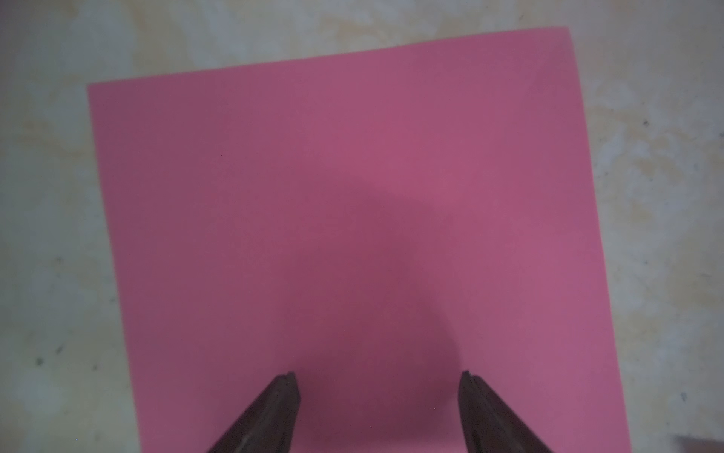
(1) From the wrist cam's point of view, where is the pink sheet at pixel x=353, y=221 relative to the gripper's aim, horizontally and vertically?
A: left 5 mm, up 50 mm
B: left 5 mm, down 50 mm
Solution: A
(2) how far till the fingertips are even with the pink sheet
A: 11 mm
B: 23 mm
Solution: B
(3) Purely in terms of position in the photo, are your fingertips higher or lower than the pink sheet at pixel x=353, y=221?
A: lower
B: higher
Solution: A
